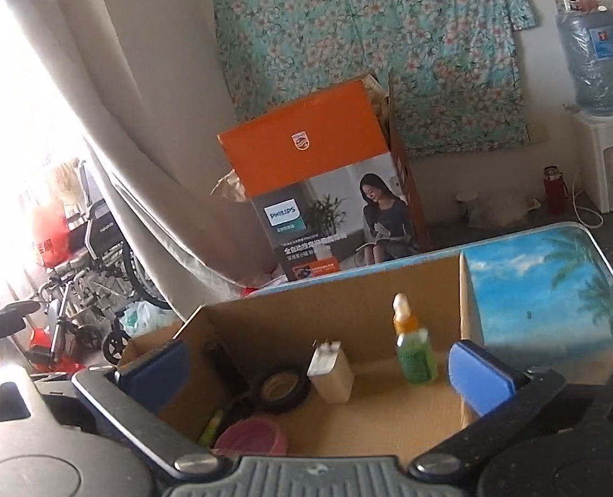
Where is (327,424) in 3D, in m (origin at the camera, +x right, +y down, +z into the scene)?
(0.021, 0.180, 0.393)

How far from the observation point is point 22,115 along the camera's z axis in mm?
1935

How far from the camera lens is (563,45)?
1172 mm

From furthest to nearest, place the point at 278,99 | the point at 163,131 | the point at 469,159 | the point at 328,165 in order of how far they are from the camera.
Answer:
the point at 278,99
the point at 469,159
the point at 163,131
the point at 328,165

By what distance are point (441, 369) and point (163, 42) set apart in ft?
5.308

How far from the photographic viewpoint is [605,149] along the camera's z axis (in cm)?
116.6

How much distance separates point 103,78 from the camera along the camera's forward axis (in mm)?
1328

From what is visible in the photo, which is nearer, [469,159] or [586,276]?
[586,276]

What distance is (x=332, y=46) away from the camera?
1593 millimetres

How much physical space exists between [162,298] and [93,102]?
3.030ft

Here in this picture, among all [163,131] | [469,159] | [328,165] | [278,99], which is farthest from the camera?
[278,99]

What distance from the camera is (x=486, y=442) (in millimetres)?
61

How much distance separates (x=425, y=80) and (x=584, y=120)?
2.182ft

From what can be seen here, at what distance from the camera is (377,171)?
3.651 ft

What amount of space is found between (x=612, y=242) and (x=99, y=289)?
7.179 ft

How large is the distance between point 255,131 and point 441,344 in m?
0.876

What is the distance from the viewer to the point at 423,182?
1.732m

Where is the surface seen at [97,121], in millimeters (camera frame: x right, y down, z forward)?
(-755, -456, 1299)

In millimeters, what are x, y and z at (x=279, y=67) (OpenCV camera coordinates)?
(-125, -812, 1713)

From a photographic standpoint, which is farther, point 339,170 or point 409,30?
point 409,30

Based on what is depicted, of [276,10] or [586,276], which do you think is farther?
[276,10]

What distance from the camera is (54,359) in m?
1.457

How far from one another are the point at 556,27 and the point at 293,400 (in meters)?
1.630
